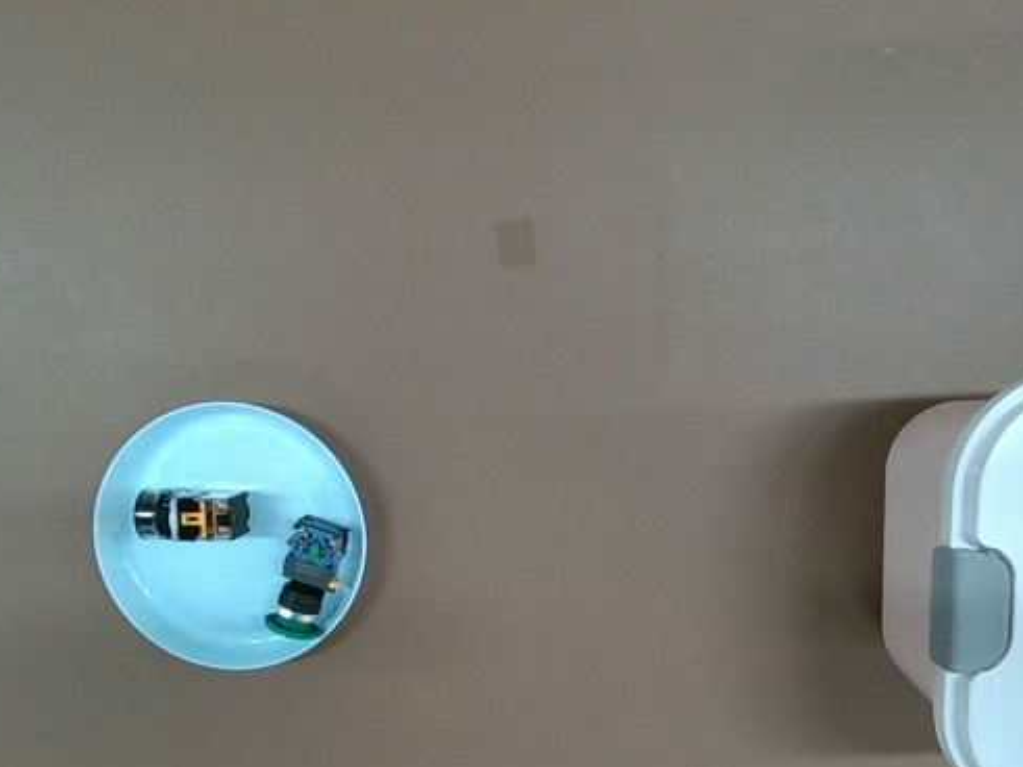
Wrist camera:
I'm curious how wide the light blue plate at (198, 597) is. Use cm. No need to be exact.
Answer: 18 centimeters.
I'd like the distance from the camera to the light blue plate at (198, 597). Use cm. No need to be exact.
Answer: 57 centimeters.
